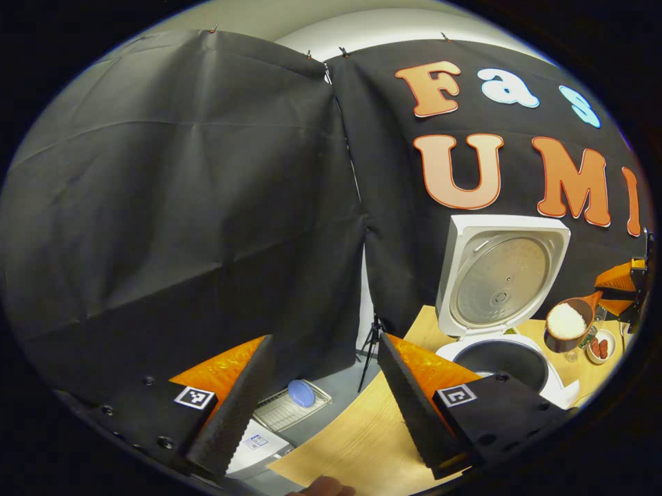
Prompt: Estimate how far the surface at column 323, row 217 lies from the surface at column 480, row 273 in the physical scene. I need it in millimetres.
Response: I'd say 578 mm.

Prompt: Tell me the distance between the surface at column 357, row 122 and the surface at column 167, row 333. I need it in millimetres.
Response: Estimated: 1087 mm.

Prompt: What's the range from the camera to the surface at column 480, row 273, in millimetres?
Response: 272 mm.

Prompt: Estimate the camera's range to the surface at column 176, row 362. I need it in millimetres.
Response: The surface at column 176, row 362 sits about 360 mm away.

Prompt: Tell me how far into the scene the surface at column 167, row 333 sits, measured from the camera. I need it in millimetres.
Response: It's 349 mm away.

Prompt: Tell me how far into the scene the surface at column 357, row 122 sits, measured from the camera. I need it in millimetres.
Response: That's 830 mm.

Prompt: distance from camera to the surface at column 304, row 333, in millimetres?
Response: Roughly 763 mm.

